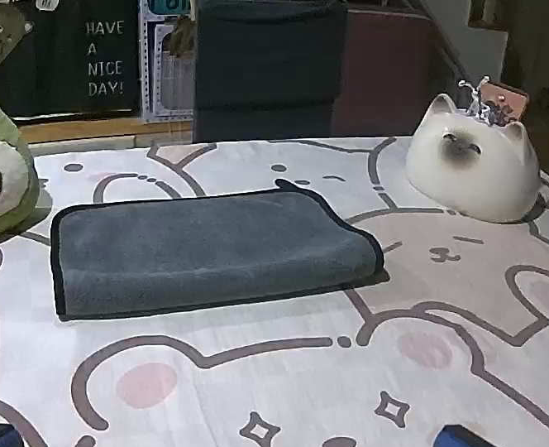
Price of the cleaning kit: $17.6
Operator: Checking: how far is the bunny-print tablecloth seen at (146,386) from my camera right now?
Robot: 0.435 m from the camera.
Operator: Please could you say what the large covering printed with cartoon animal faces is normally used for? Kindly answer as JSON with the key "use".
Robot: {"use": "covering and protecting a table"}
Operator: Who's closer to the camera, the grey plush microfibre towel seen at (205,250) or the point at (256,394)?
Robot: The point at (256,394) is closest.
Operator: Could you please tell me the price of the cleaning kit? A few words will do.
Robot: $17.6
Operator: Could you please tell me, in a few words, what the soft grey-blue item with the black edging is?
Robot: A folded cloth towel
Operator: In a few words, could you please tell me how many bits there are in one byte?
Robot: Eight bits
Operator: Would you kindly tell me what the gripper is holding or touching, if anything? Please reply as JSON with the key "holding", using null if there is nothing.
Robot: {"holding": null}
